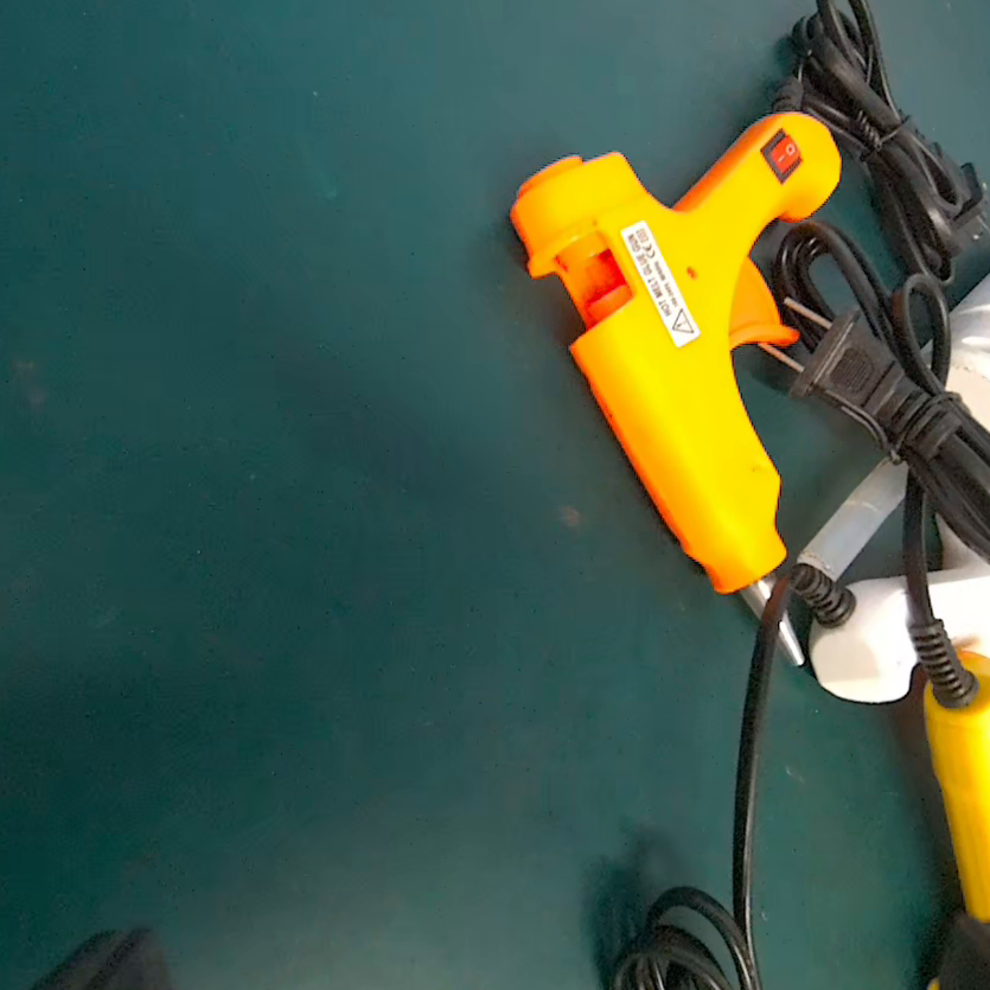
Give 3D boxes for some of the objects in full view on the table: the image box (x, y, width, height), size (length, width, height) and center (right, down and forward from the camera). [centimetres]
1. orange glue gun: [512, 113, 329, 480]; [9.5, 9.0, 2.3]; [5.7, -3.3, 19.0] cm

